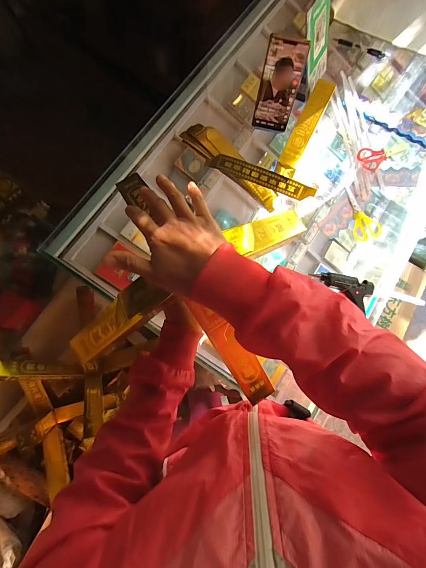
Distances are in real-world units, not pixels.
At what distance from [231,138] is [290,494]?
0.683 m

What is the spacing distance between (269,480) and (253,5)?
976 millimetres

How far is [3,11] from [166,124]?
1.555 m

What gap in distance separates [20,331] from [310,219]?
808mm

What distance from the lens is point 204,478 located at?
241 millimetres

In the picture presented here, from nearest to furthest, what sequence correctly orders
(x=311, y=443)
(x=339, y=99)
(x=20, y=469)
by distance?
1. (x=311, y=443)
2. (x=339, y=99)
3. (x=20, y=469)

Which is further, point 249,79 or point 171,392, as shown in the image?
point 249,79

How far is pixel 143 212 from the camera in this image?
0.321 metres

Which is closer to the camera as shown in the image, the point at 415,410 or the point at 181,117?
the point at 415,410

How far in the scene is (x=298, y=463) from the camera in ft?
0.790

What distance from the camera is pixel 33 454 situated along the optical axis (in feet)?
2.862

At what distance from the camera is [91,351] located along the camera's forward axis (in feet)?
1.360

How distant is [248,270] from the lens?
10.60 inches

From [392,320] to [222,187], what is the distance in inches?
22.25

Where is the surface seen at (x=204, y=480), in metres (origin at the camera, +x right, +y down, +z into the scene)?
(-0.007, 0.164, 0.238)

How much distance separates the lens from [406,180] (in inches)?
23.83

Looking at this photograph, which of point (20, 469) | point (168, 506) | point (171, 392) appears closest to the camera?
point (168, 506)

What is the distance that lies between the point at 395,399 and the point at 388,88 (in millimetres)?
951

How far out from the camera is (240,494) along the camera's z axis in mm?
224

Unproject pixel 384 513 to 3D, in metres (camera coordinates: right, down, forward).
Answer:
(0.111, 0.148, 0.184)

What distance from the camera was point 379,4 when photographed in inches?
28.56

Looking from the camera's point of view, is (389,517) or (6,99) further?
(6,99)

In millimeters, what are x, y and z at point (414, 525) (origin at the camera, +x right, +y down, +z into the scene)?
(121, 146, 172)
